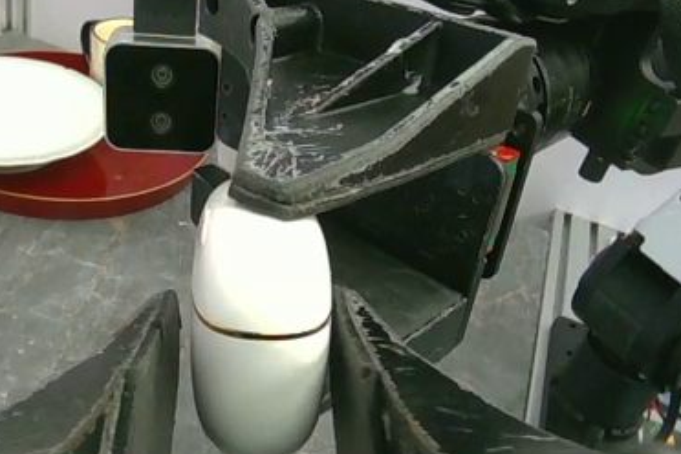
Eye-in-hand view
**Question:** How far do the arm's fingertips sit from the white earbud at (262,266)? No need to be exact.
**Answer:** ~0.03 m.

